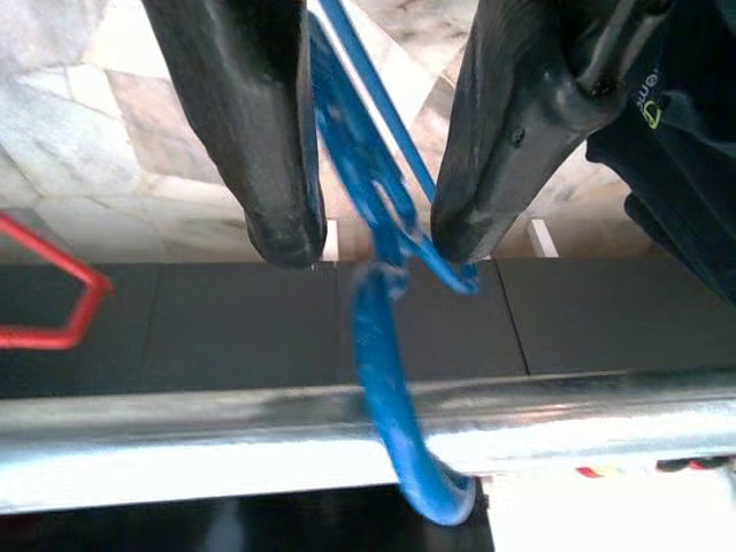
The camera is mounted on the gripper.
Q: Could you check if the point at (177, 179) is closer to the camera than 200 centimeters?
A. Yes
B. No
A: A
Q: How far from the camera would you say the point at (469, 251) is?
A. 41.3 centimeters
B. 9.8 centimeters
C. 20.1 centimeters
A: B
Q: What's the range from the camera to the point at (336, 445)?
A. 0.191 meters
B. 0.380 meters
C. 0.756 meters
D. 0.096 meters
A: D
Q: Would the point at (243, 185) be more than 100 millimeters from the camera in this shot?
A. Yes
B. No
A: B
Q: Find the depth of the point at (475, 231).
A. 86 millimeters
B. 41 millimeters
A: A
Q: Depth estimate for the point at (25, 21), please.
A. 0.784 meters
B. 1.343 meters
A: A
